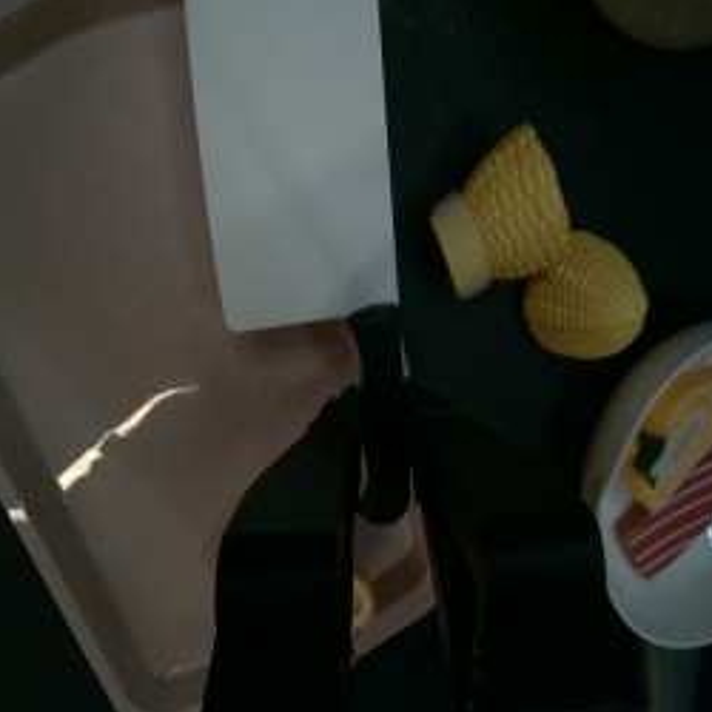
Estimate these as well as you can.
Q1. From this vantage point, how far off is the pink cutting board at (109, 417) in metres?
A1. 0.165 m

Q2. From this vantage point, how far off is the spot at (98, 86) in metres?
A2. 0.144 m

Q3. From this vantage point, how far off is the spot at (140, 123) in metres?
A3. 0.148 m

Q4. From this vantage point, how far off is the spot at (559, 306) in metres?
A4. 0.177 m

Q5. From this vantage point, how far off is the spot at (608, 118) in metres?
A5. 0.178 m

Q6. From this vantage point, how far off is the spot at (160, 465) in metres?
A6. 0.171 m

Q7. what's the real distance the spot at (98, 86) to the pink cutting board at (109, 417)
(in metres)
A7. 0.086 m

